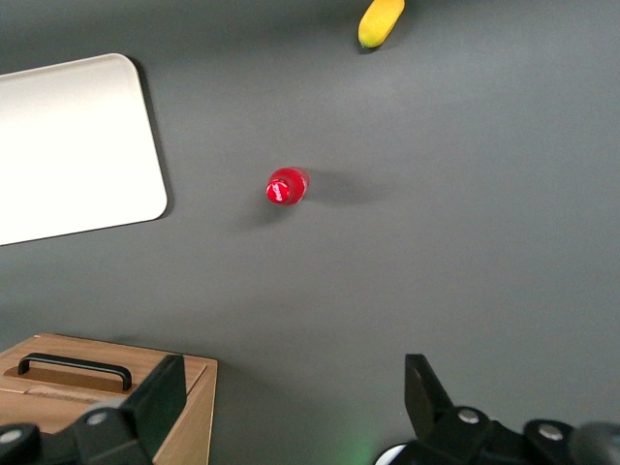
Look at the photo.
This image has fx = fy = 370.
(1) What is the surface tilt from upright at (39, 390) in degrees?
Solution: 9°
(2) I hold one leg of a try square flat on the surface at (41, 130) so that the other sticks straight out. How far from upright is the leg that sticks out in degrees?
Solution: 0°
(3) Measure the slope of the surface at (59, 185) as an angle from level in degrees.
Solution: 0°
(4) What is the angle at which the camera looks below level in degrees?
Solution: 79°
